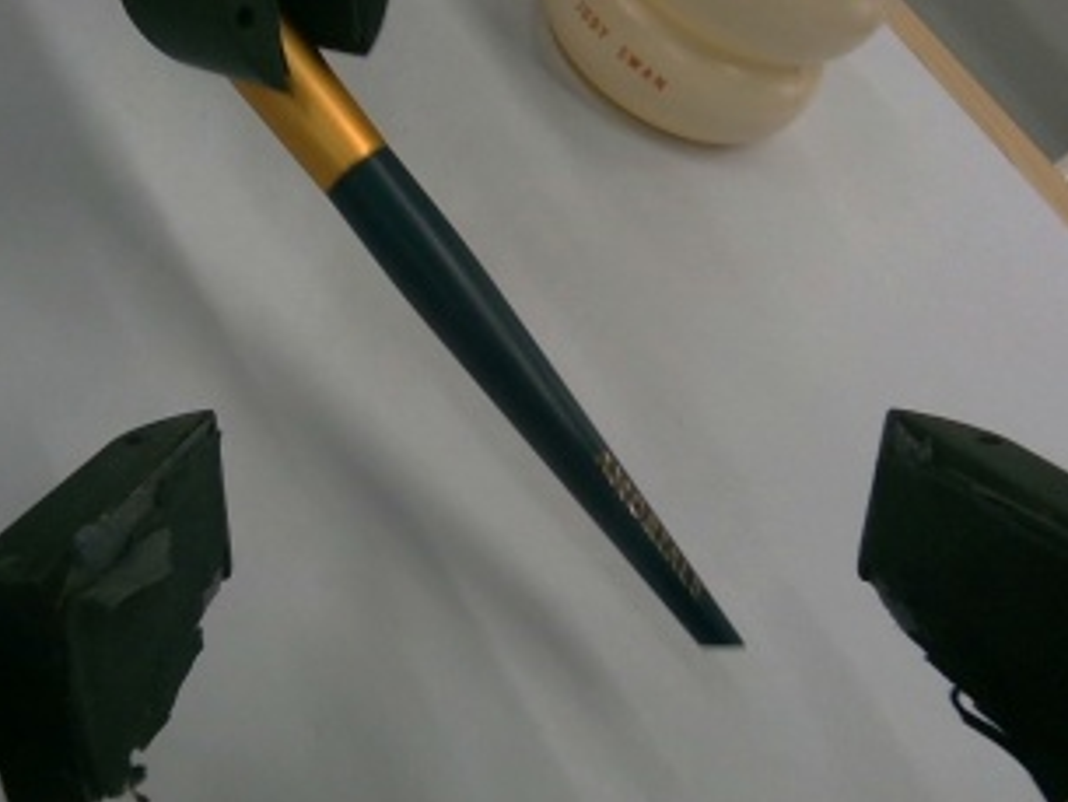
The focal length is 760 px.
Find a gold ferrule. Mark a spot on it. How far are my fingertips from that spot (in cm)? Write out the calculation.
Where the fingertips would meet: pixel (531, 460), depth ≈ 11.2 cm
Gold ferrule: pixel (309, 110), depth ≈ 11.2 cm
Forward = object depth − fingertip depth = 11.2 − 11.2 = 0.0 cm
Right of the fingertips ≈ -3.3 cm
Down from the fingertips ≈ -5.2 cm
Distance = √(forward² + right² + down²) = √(0.0² + (-3.3)² + (-5.2)²) = 6.2 cm
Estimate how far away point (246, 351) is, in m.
0.161
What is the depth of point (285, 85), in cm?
10.9
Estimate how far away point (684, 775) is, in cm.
15.2
